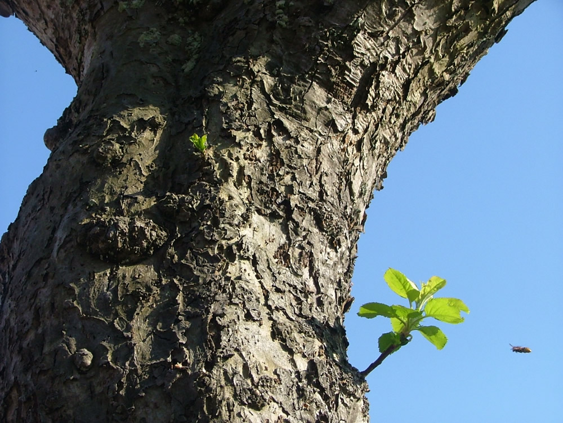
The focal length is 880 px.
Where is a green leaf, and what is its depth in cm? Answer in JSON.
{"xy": [446, 309], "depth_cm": 80.2}
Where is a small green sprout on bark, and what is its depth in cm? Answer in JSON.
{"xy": [412, 313], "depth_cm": 79.1}
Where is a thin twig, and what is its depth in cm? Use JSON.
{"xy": [380, 360], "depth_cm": 78.7}
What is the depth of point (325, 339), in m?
0.742
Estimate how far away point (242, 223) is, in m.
0.751
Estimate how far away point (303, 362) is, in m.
0.716
